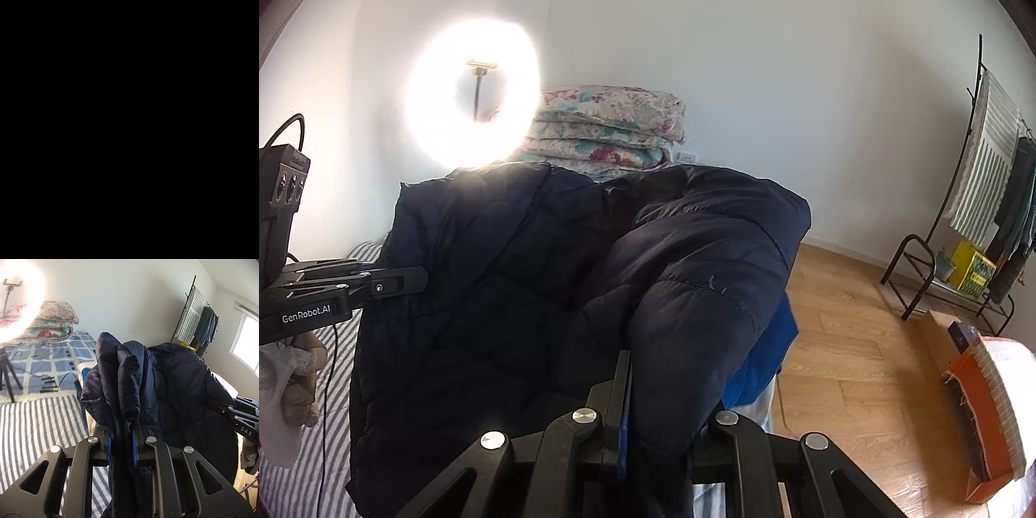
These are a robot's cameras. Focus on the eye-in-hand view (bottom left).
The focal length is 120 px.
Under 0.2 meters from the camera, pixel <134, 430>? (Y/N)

Y

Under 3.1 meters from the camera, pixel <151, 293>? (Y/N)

Y

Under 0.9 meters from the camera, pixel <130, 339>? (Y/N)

N

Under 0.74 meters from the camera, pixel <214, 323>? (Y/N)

N

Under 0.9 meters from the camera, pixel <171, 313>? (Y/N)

N

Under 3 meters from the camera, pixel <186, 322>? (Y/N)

Y

